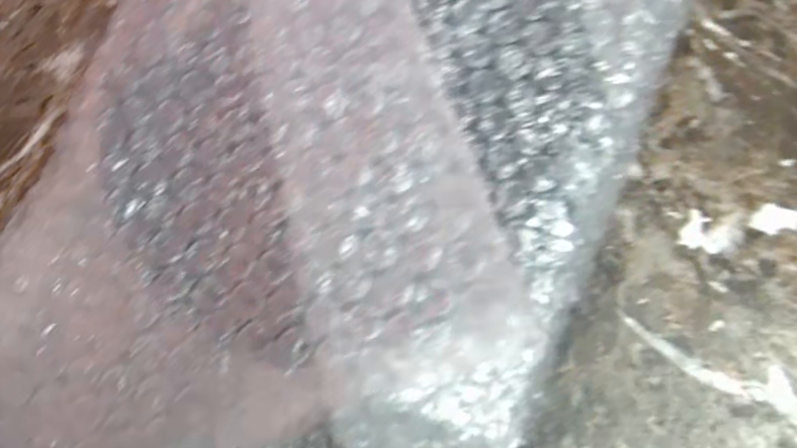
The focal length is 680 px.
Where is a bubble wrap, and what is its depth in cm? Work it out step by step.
Location: (253, 328)
Edges: (82, 93), (578, 291)
Size in pixels = √((578 - 82)² + (291 - 93)²) = 534 px
Real size ≈ 17.3 cm
Depth = focal length · real size / size in pixels = 680 · 17.3 / 534 = 22.0 cm
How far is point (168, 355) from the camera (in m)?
0.211
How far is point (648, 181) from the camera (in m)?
0.214
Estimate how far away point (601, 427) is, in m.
0.198
